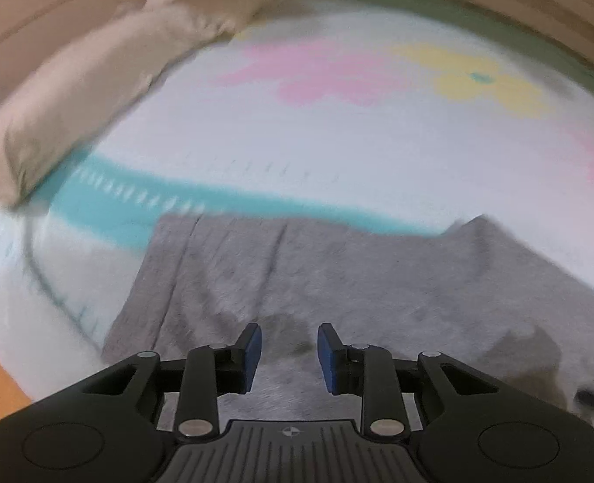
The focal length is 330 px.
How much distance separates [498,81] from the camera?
494 mm

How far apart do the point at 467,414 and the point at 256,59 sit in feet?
1.89

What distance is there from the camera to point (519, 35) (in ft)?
2.26

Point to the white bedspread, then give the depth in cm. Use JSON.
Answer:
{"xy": [338, 163], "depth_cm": 34.3}

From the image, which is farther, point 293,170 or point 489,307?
point 293,170

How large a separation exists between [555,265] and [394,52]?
1.566 ft

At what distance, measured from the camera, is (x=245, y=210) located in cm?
30.5

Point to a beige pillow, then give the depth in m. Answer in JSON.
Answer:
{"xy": [76, 97], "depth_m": 0.342}

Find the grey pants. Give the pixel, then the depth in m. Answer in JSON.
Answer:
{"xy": [338, 281], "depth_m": 0.240}

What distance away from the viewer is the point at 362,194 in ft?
1.04

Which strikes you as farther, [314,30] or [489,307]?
[314,30]

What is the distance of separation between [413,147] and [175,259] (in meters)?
0.29

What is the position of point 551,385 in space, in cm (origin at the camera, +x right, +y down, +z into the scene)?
(21.6, 11.7, 18.7)

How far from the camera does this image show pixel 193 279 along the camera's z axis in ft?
0.76

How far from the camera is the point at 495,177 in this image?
339 millimetres

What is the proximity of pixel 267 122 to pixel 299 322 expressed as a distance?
0.881 feet

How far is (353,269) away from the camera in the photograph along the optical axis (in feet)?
0.81

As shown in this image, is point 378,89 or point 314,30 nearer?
point 378,89

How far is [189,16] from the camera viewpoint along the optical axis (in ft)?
1.66

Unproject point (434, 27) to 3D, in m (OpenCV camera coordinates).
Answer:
(0.350, -0.551, 0.635)
